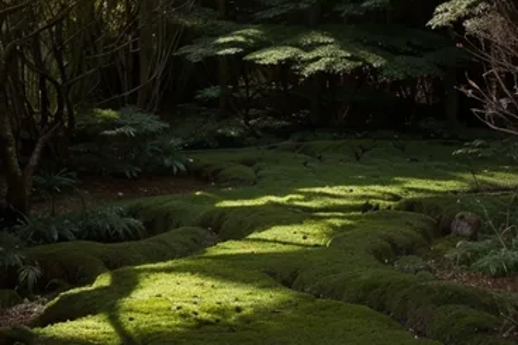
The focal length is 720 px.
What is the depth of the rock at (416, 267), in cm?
648.0
